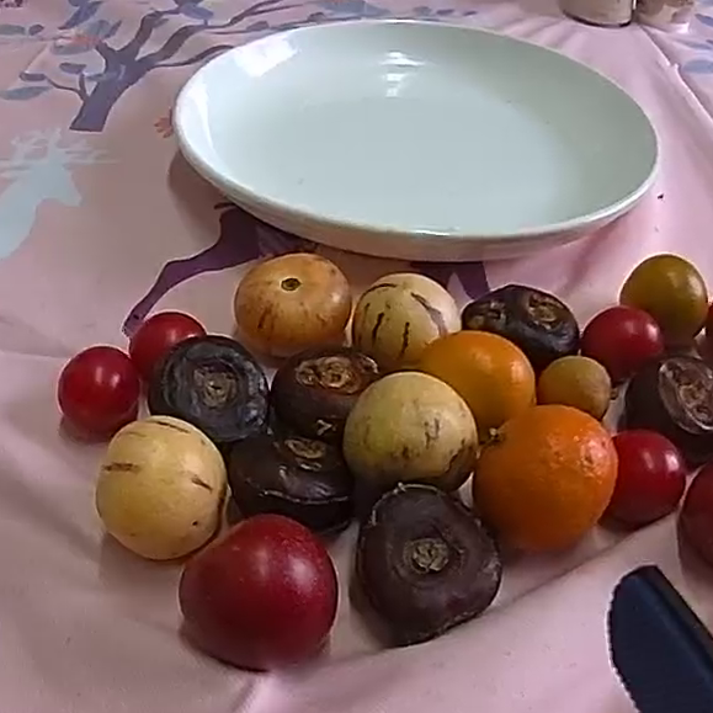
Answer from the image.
Swinging the camera left or right: which one points it more at the dark purple wrinkled fruit near column 680, row 402?

right

Which way should the wrist shift in the image, right or left, to go from hovering above the dark purple wrinkled fruit near column 680, row 402 to hovering above the pale tan round fruit near column 160, row 485?

left

Would the pale tan round fruit near column 160, row 485 have to move leftward in the picture to reach its centre?

no

